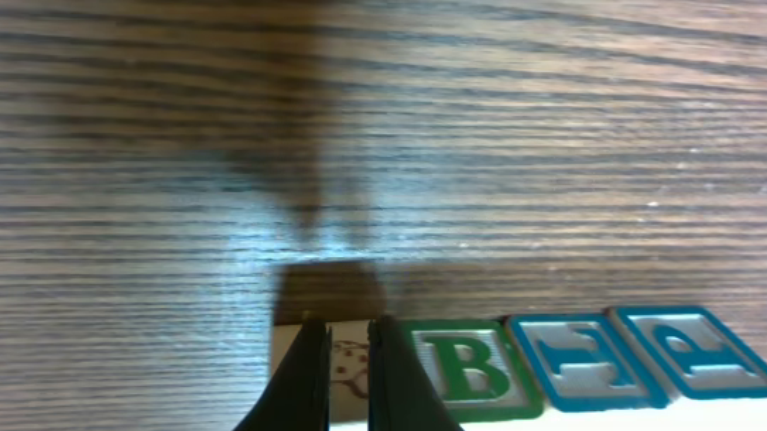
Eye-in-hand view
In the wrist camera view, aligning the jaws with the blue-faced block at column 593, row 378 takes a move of 6.1 cm right and 1.9 cm down.
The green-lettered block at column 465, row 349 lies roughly 3.9 cm from the fingertips.
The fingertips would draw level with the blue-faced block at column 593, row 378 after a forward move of 0.7 cm.
